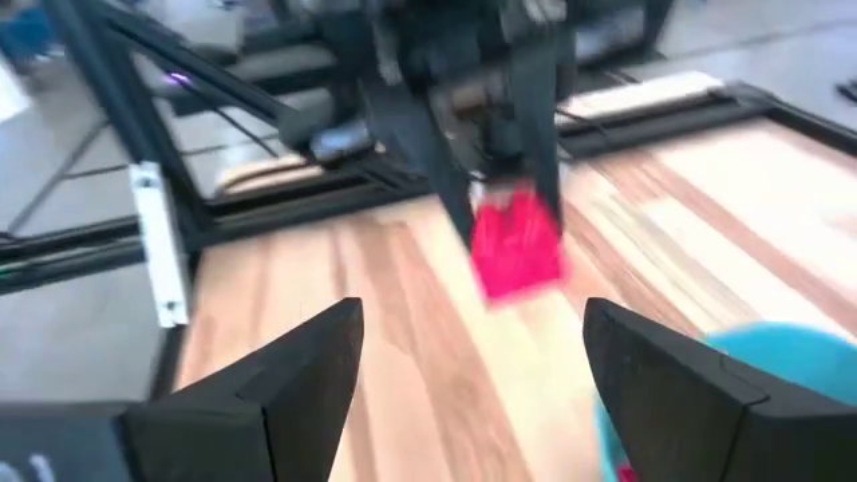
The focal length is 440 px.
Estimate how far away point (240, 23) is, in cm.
88.3
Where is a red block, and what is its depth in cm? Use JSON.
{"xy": [518, 260], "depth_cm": 16.3}
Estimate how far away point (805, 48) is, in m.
2.76
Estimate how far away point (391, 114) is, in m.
0.20
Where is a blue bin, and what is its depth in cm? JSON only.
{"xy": [790, 350], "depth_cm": 23.3}
